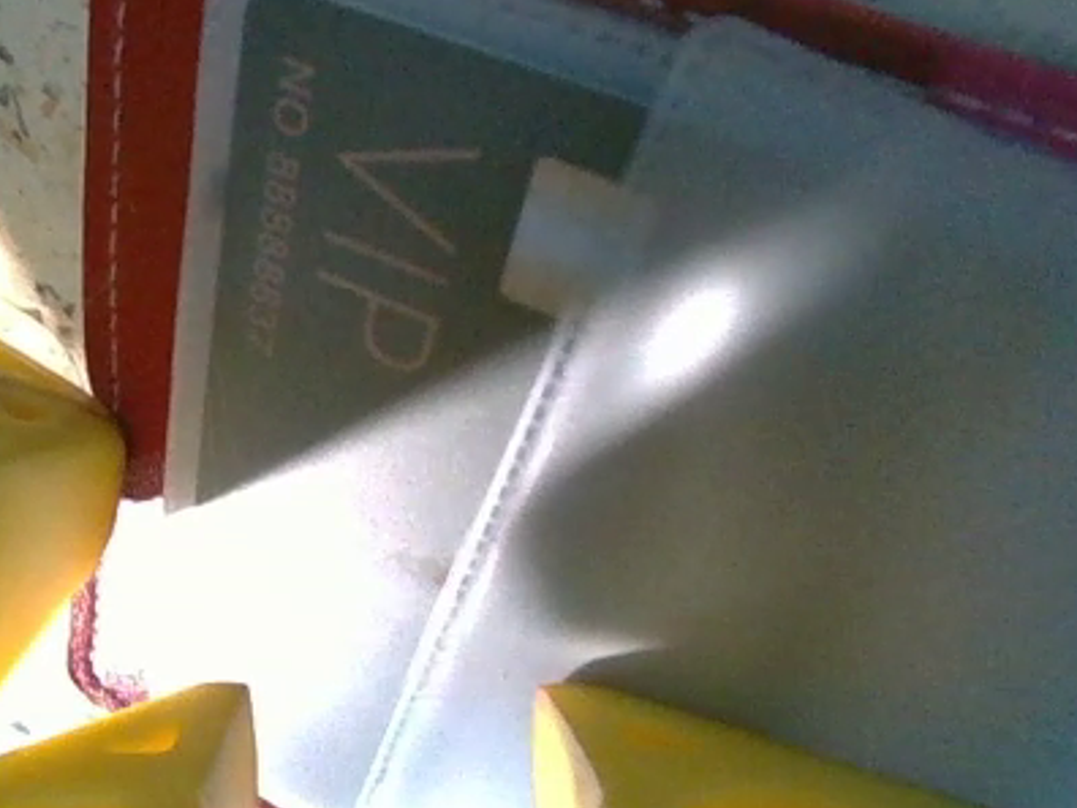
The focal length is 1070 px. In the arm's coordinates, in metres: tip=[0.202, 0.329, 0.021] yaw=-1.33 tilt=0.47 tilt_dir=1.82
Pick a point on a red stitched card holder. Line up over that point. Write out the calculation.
Red stitched card holder: at (140, 88)
Going straight down, the gripper lands at: (423, 698)
Offset right in the image: about -0.025 m
Offset up in the image: about 0.053 m
Image right, in the arm's axes = (cos(yaw), sin(yaw)) = (cos(-1.33), sin(-1.33)) = (0.238, -0.971)
Image up, in the arm's axes = (-sin(yaw), cos(yaw)) = (0.971, 0.238)
Move = offset right * image right + offset up * image up = -0.025 * (0.238, -0.971) + 0.053 * (0.971, 0.238) = (0.046, 0.037) m
Target = tip + move = (0.202, 0.329) + (0.046, 0.037) = (0.248, 0.366) m
Length of the move = sqrt(0.046^2 + 0.037^2) = 0.059 m
Lined up to begin with (within 0.02 m)? 0.059 >= 0.02, so no
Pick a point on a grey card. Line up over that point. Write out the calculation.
Grey card: at (352, 224)
Going straight down, the gripper lands at: (423, 698)
Offset right in the image: about -0.005 m
Offset up in the image: about 0.046 m
Image right, in the arm's axes = (cos(yaw), sin(yaw)) = (cos(-1.33), sin(-1.33)) = (0.238, -0.971)
Image up, in the arm's axes = (-sin(yaw), cos(yaw)) = (0.971, 0.238)
Move = offset right * image right + offset up * image up = -0.005 * (0.238, -0.971) + 0.046 * (0.971, 0.238) = (0.043, 0.016) m
Target = tip + move = (0.202, 0.329) + (0.043, 0.016) = (0.245, 0.345) m
Length of the move = sqrt(0.043^2 + 0.016^2) = 0.046 m
Lined up to begin with (within 0.02 m)? 0.046 >= 0.02, so no
